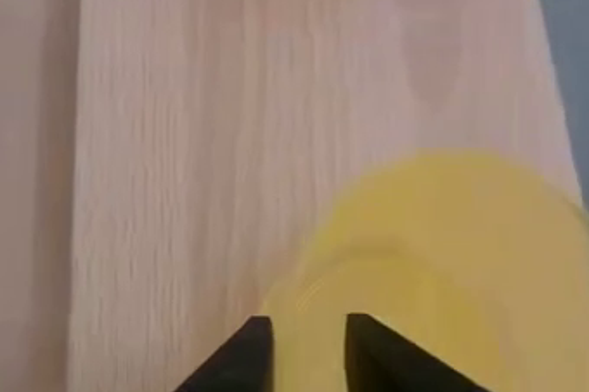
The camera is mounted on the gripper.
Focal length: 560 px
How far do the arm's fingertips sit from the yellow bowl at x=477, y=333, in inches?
3.3 in
